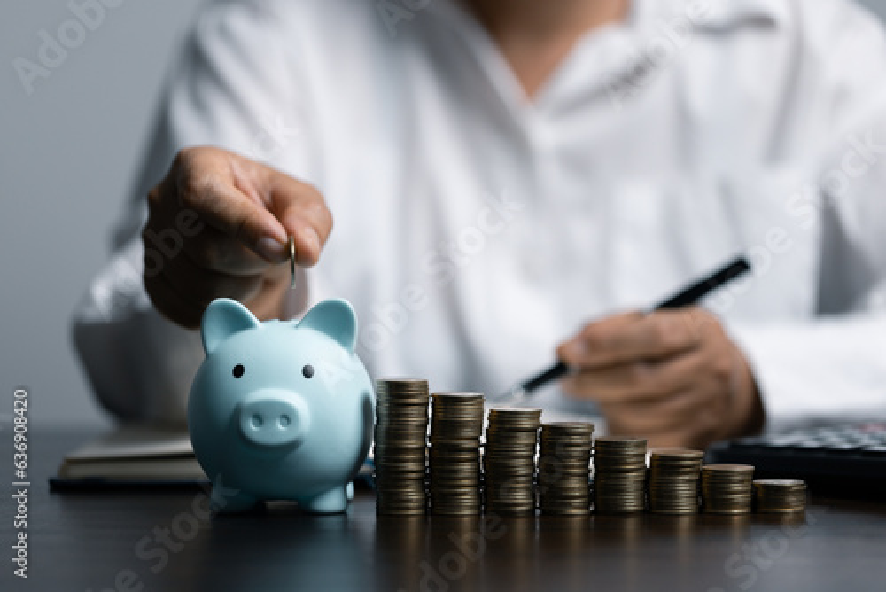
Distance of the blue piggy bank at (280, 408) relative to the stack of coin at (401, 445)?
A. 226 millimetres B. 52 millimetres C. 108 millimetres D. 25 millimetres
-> B
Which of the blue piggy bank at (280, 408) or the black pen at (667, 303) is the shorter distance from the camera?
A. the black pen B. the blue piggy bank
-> B
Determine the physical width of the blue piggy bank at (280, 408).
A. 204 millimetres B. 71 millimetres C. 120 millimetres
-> B
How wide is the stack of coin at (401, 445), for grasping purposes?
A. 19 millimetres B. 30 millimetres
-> A
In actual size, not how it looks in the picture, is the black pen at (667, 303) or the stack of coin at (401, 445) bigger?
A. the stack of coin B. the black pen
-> B
